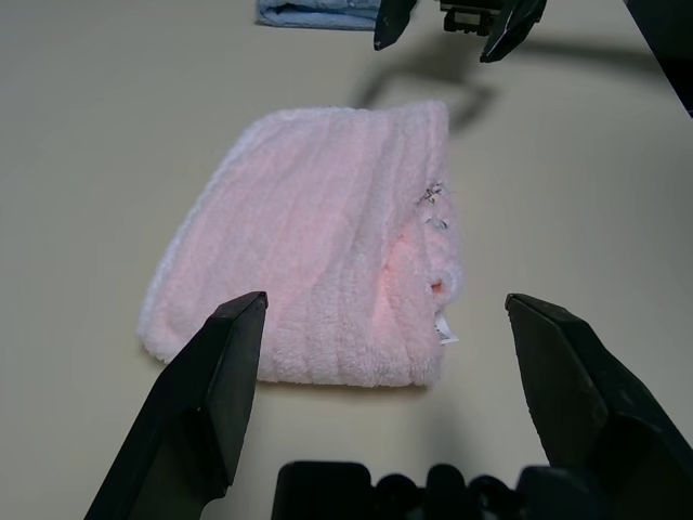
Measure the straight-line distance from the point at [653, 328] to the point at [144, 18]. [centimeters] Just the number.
61.2
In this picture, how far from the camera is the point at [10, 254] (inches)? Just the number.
9.7
